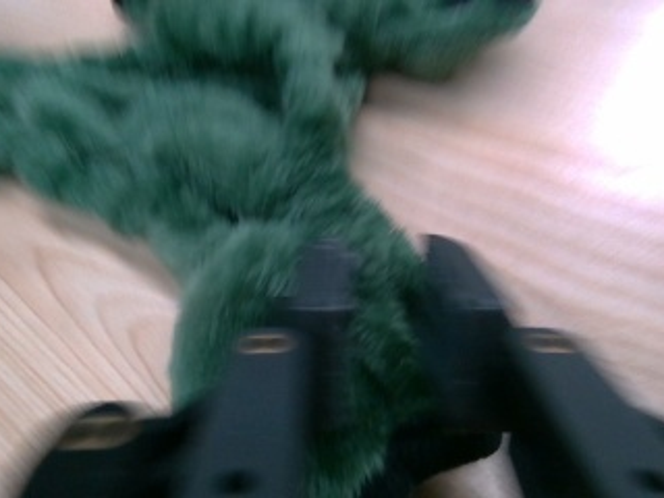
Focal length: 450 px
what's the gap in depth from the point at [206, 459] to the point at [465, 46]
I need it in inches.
3.7 in.
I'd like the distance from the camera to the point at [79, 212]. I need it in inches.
Looks like 5.5 in.
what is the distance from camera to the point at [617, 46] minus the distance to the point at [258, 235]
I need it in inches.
The point at [617, 46] sits 2.7 in further back.
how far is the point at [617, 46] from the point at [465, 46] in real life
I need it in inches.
I'd say 2.7 in.
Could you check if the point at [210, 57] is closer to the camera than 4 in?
No.
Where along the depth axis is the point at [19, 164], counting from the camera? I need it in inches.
Close to 5.7 in.
